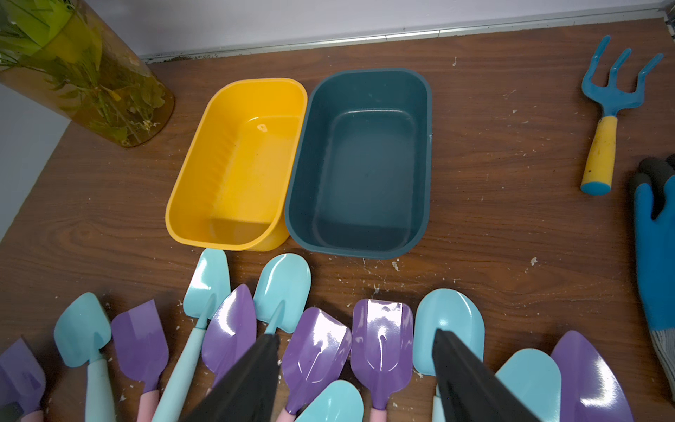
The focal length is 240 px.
A straight line from the yellow box at [228, 195] to the yellow handle at [596, 182] would be 50 cm long.
Physically, the yellow handle at [596, 182] is about 11 cm in length.
